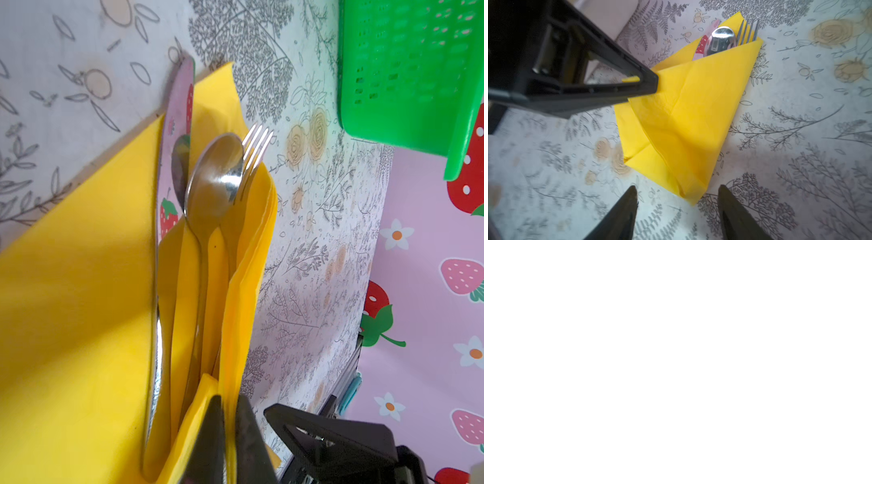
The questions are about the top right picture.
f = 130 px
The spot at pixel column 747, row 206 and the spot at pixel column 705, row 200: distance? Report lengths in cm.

Somewhere around 3.5 centimetres.

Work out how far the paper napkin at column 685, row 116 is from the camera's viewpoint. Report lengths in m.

0.121 metres.

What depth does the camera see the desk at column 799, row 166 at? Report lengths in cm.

11.0 centimetres, roughly.

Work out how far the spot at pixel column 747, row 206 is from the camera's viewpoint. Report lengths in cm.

Around 11.4 centimetres.

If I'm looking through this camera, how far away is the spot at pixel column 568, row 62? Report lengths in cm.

8.8 centimetres or so.

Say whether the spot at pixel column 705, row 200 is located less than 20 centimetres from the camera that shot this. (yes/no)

Yes

